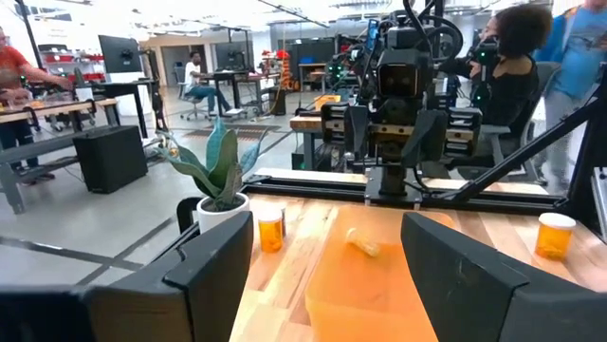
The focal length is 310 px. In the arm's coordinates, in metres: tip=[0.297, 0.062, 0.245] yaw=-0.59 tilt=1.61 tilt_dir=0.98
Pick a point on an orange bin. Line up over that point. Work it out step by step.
Orange bin: at (353, 312)
Going straight down, the gripper lands: below the picture
Gap right in the picture ≈ 0.034 m
Gap up in the picture ≈ 0.179 m
Picture right, in the arm's axes = (cos(yaw), sin(yaw)) = (cos(-0.59), sin(-0.59)) = (0.831, -0.556)
Picture up, in the arm's axes = (-sin(yaw), cos(yaw)) = (0.556, 0.831)
Move = gap right * picture right + gap up * picture up = 0.034 * (0.831, -0.556) + 0.179 * (0.556, 0.831) = (0.128, 0.130) m
New position = tip + move = (0.297, 0.062) + (0.128, 0.130) = (0.425, 0.192) m
Length of the move = sqrt(0.128^2 + 0.130^2) = 0.182 m
Lined up before moving (within 0.02 m)? 0.182 >= 0.02, so no
